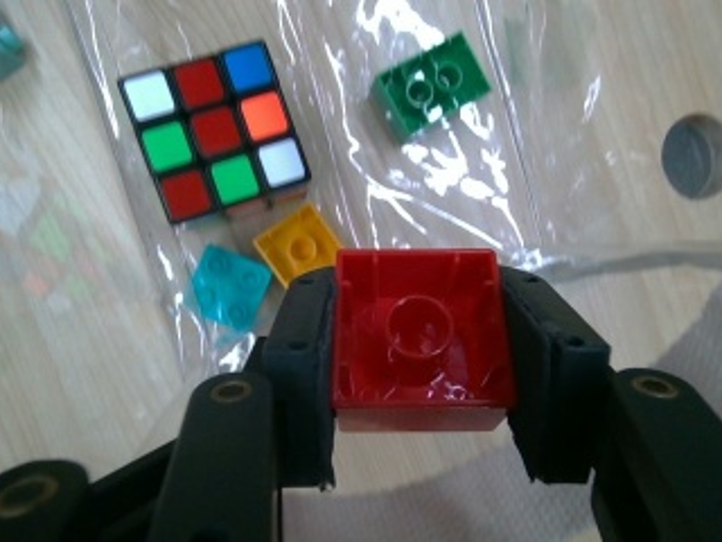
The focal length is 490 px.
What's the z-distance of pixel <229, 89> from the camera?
Roughly 7.2 inches from the viewpoint.

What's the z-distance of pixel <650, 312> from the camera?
Roughly 10.9 inches from the viewpoint.

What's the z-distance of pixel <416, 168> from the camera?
Roughly 9.9 inches from the viewpoint.

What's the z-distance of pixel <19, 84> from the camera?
Roughly 8.8 inches from the viewpoint.

